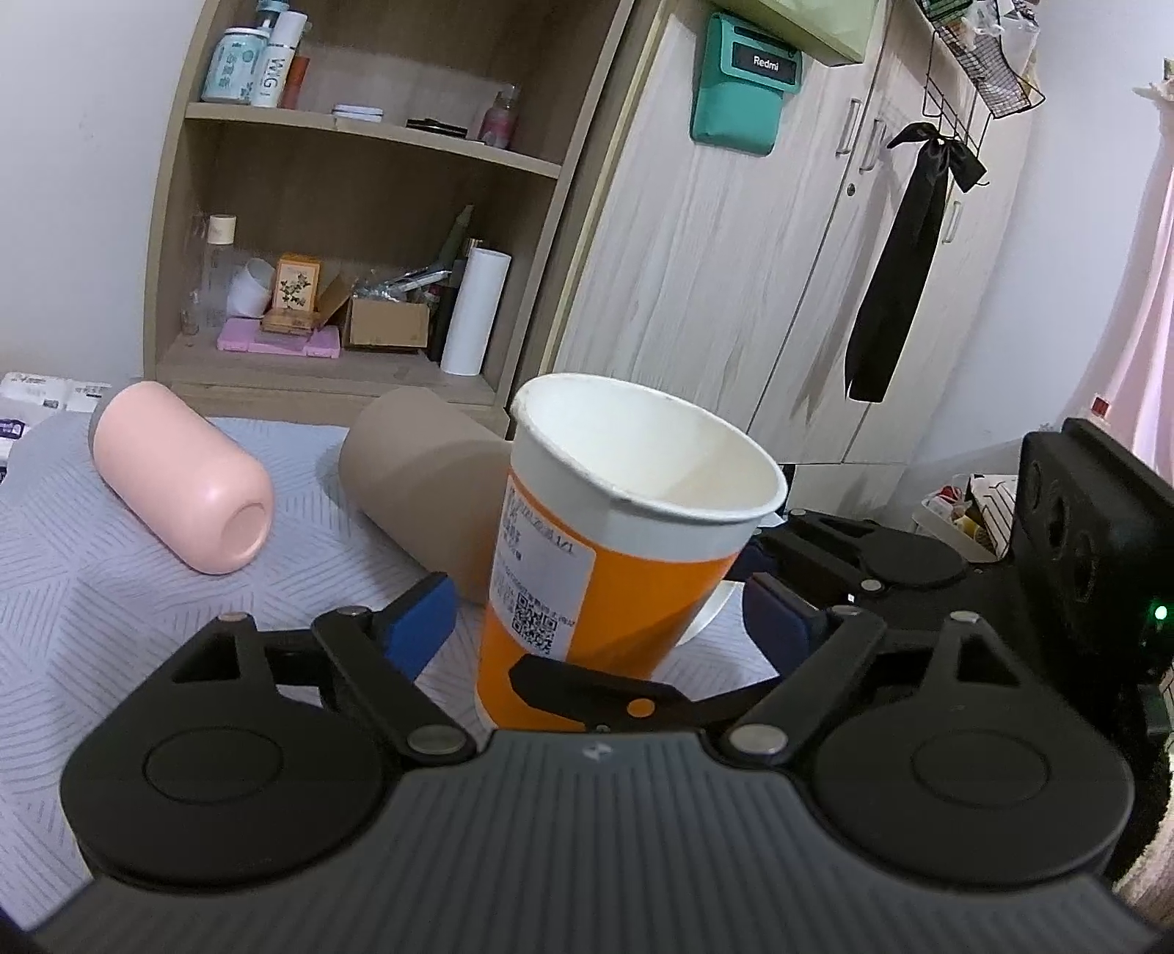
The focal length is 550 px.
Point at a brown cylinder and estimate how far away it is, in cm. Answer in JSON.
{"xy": [422, 468], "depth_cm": 23.9}
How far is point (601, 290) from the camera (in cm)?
63.8
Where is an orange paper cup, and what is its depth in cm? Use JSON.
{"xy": [695, 481], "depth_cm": 19.1}
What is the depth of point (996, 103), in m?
0.646
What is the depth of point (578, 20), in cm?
58.2
